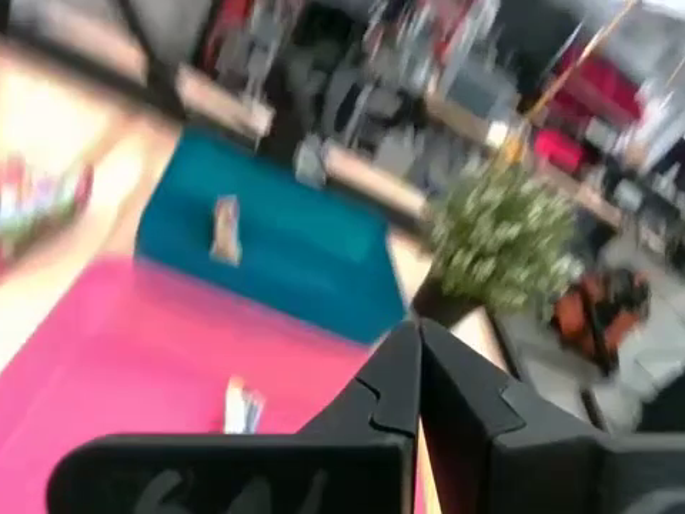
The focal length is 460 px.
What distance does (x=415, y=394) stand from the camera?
6.9 cm

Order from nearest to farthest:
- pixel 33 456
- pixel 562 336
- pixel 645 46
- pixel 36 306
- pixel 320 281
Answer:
pixel 33 456 → pixel 36 306 → pixel 320 281 → pixel 562 336 → pixel 645 46

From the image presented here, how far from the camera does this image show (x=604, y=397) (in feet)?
8.092

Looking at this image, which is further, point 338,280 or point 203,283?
point 338,280

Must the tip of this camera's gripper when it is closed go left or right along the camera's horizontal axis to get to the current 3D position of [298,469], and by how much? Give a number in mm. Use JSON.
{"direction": "left", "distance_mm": 20}

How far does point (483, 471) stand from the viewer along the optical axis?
59 mm

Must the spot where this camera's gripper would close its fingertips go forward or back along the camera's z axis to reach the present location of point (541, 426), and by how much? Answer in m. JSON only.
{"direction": "back", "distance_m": 0.051}

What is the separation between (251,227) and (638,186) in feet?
11.982

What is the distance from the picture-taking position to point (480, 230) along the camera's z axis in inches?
18.28

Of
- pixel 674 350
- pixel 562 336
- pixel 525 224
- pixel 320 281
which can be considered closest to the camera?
pixel 525 224

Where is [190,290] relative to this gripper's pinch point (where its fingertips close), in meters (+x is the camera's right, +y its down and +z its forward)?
(-0.126, 0.005, 0.231)

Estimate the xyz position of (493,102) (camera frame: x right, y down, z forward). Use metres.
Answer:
(0.717, -0.736, 2.154)

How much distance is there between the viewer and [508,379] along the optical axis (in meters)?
0.073

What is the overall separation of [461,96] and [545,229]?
1.892 metres

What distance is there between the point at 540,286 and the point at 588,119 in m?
3.852

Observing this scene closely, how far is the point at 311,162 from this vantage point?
675mm

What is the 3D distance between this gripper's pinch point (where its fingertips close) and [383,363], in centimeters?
3.0

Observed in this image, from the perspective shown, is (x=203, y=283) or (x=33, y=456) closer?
(x=33, y=456)

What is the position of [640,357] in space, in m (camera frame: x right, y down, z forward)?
(2.132, 0.721, 3.158)

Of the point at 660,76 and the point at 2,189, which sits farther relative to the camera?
the point at 660,76

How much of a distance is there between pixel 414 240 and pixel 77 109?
483mm

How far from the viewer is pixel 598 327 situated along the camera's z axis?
2497 mm

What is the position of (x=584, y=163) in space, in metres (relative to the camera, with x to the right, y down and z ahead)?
(1.630, -0.630, 3.008)

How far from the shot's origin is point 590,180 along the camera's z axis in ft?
9.821

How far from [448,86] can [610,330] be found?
164.2cm

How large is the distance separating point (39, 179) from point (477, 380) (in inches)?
17.35

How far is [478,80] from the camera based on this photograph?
2.150 metres
